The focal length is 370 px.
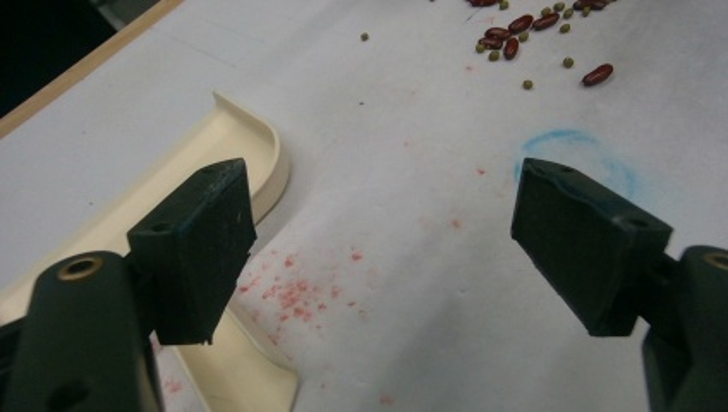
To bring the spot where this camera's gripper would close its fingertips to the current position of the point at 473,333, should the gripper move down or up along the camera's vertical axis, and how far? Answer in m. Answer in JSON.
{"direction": "down", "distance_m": 0.052}

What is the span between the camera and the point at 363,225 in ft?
0.571

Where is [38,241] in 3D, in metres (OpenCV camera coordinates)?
(-0.205, 0.022, 0.233)

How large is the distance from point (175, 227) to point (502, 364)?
0.114m

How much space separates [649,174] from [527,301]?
0.074 meters

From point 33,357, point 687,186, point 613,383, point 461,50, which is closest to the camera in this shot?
point 33,357

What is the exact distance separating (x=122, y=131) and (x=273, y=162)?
0.544ft

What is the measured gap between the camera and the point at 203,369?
15.3cm

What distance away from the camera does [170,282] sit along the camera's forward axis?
7.4 centimetres

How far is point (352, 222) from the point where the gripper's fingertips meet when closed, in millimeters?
70

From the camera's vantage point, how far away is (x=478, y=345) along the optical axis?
134mm

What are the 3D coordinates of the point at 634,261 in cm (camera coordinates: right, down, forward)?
(5.2, 1.1, 7.1)

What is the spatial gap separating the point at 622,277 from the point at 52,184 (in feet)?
1.090

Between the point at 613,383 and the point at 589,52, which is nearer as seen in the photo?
the point at 613,383

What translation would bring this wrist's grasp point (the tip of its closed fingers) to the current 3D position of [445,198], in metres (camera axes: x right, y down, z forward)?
(0.032, 0.001, 0.062)

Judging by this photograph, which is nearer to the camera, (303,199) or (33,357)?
(33,357)

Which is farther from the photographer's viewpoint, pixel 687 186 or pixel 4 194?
pixel 4 194

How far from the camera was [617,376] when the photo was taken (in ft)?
0.389

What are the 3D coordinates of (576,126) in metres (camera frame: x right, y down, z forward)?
(0.097, -0.037, 0.170)

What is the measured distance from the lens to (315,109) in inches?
8.94

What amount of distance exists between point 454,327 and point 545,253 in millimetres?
57

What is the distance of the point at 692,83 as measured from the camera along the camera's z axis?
0.166 meters

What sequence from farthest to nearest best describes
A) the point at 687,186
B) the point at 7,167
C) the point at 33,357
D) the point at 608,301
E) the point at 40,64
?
1. the point at 40,64
2. the point at 7,167
3. the point at 687,186
4. the point at 608,301
5. the point at 33,357

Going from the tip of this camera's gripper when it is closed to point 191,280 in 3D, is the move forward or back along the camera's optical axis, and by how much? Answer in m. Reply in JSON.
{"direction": "back", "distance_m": 0.033}

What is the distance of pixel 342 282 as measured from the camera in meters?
0.162

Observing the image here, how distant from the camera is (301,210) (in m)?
0.189

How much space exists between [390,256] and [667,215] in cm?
10.7
